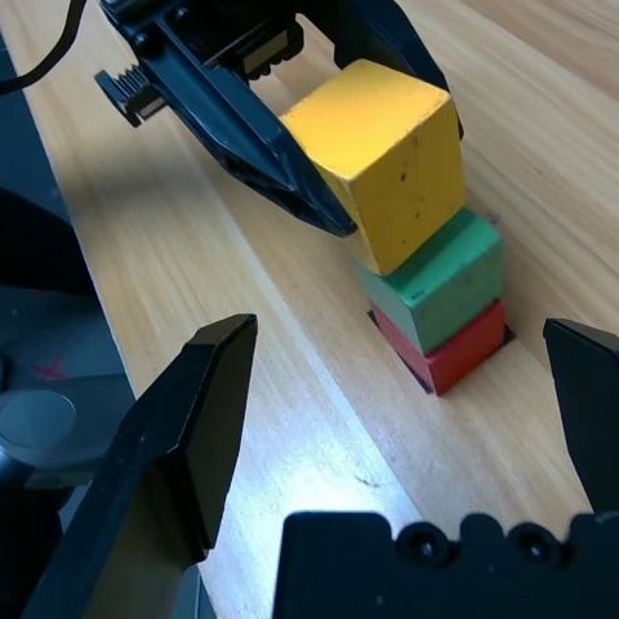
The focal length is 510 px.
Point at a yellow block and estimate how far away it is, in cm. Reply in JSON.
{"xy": [379, 155], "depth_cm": 13.4}
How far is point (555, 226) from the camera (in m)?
0.257
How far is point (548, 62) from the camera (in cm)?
31.3
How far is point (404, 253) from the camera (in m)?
0.164
